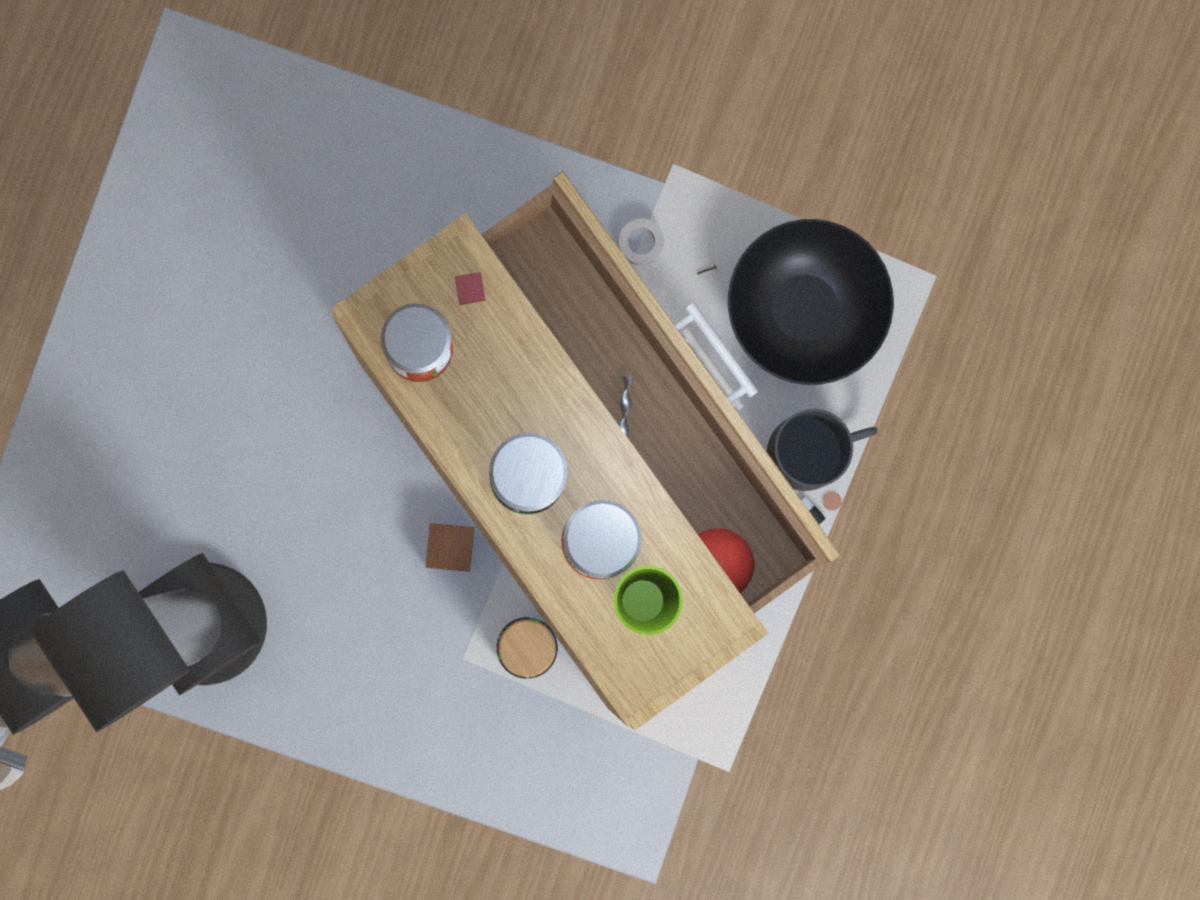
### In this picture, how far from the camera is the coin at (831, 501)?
3.60 meters

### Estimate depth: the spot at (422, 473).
3.59 meters

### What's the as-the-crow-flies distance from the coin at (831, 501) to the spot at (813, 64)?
1.14 meters

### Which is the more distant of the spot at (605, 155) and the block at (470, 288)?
The spot at (605, 155)

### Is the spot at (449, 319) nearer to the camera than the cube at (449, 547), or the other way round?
The spot at (449, 319)

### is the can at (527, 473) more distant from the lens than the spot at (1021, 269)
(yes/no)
No

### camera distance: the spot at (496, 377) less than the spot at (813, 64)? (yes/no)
Yes

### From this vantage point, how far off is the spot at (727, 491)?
3.16 meters

